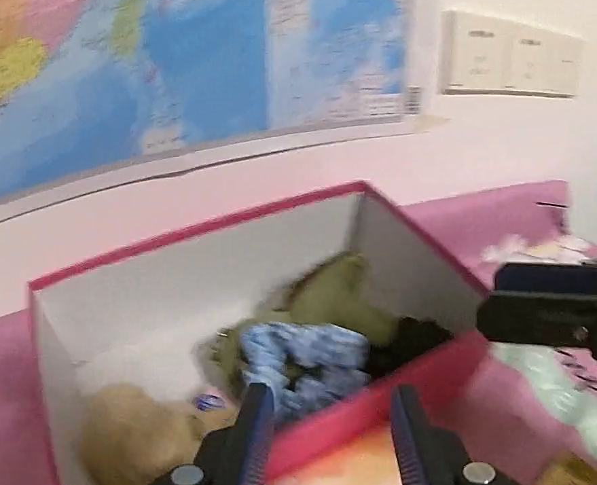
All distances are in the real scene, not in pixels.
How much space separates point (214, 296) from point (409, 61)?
0.894 feet

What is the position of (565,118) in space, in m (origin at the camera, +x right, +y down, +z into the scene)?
(0.363, -0.185, 0.479)

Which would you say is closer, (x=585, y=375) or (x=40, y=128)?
(x=40, y=128)

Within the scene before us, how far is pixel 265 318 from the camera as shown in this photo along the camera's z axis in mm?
283

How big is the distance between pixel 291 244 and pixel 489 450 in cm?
22.8

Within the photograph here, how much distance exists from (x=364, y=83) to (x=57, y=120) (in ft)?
0.825

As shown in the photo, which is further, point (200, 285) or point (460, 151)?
point (460, 151)

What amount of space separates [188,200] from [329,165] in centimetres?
13.0

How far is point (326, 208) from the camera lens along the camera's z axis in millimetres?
352

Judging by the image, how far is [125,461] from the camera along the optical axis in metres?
0.199

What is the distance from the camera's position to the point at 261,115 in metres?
0.327

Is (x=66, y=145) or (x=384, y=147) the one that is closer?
(x=66, y=145)

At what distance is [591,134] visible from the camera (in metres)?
0.523

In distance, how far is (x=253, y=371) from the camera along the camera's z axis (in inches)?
9.20

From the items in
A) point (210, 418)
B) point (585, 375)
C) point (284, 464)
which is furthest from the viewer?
point (585, 375)

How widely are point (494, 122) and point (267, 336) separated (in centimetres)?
36.2

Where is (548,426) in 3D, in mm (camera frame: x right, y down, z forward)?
(193, 138, 258)

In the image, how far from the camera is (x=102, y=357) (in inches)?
12.27

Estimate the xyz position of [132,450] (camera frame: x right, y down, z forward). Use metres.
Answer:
(-0.096, 0.113, 0.201)

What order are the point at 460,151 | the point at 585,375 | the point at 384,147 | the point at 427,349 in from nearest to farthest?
the point at 427,349 < the point at 585,375 < the point at 384,147 < the point at 460,151

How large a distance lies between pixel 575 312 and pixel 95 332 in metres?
0.316

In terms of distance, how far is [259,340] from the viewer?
0.248 meters

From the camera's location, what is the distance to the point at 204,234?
305 millimetres
